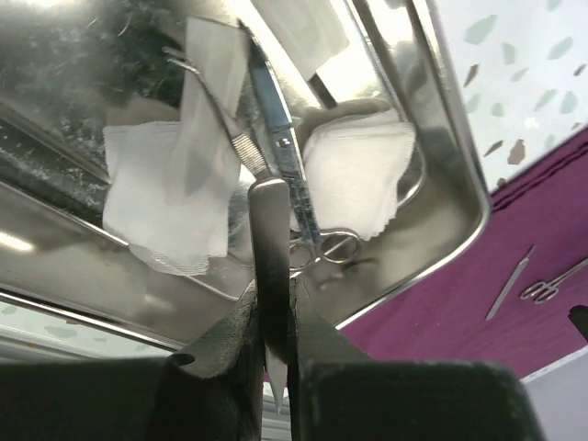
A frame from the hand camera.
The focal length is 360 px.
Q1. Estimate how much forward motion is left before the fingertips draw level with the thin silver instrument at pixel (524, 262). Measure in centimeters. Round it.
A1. 10

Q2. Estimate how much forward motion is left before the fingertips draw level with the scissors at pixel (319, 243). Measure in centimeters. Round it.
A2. 5

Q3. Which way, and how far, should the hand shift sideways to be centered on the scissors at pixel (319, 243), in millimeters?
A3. 19 right

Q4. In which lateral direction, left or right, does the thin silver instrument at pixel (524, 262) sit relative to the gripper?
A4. right

